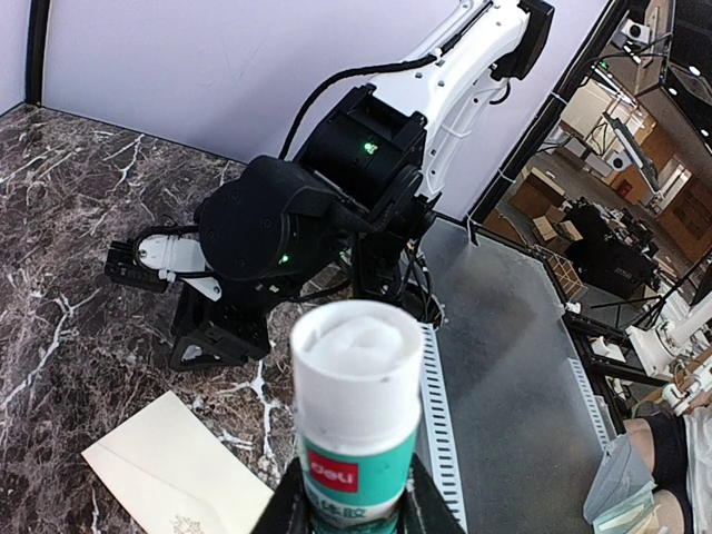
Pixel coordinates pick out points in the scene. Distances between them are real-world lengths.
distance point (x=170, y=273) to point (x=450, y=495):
35.9 cm
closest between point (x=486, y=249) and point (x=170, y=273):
Point (x=170, y=273)
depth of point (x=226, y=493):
28.1 cm
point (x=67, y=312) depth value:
32.6 cm
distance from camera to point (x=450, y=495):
35.9 cm
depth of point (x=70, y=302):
33.6 cm
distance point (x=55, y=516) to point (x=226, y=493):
15.4 cm
